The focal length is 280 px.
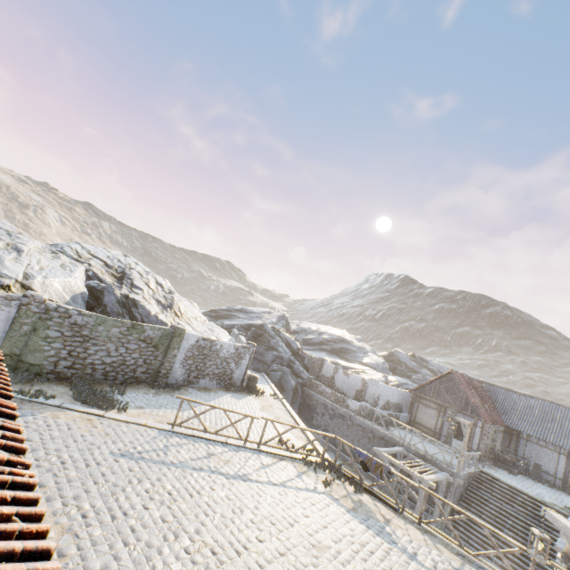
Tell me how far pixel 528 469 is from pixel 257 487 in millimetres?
25816

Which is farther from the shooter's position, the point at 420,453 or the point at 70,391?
the point at 420,453

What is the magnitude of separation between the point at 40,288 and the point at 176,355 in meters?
6.80

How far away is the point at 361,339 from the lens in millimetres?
45062

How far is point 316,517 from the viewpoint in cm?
851

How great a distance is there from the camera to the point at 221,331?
28.1 m

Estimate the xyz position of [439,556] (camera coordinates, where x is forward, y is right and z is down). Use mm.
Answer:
(8578, 4651, 8163)

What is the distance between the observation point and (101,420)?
32.3ft

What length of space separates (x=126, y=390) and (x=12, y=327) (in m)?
5.01

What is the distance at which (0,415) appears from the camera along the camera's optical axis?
10.5ft

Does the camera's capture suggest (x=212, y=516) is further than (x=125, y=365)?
No

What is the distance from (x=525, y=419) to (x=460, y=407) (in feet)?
21.1

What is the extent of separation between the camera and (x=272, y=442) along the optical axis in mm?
12750

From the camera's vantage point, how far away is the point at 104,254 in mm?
23516

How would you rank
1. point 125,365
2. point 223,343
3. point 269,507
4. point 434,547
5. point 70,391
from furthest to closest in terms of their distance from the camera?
1. point 223,343
2. point 125,365
3. point 70,391
4. point 434,547
5. point 269,507

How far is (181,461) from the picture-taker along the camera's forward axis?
29.6ft

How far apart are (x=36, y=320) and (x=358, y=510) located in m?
13.6

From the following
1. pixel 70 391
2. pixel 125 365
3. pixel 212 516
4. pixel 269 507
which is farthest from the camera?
pixel 125 365

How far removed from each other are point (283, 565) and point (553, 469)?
27.1 m

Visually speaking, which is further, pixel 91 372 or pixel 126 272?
pixel 126 272

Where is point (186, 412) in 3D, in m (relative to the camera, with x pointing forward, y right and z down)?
(12.83, -4.43, 5.75)

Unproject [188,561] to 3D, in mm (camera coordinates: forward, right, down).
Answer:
(5742, -1947, 5572)

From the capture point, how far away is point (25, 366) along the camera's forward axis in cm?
1098
